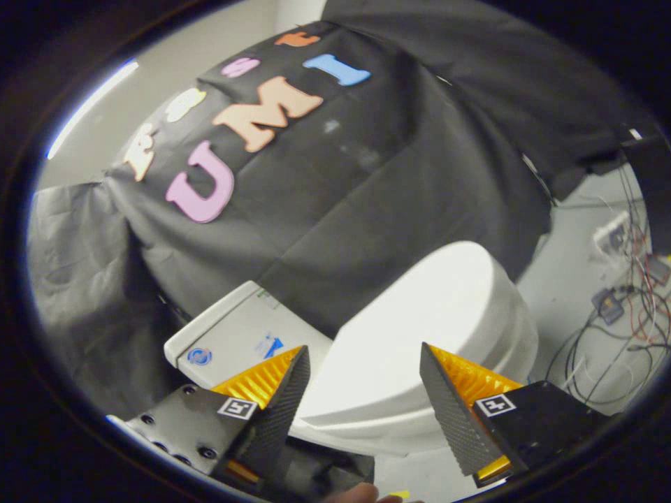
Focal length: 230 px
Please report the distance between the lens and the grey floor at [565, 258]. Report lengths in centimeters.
51.9 centimeters from the camera.
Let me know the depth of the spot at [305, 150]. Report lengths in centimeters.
Roughly 76.2 centimeters from the viewpoint.
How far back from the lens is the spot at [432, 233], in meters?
0.752 meters, roughly.
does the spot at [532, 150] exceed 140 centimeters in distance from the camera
No.
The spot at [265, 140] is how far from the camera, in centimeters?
73.9 centimeters from the camera.
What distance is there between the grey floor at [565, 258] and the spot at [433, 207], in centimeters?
Somewhere around 57.4 centimeters.
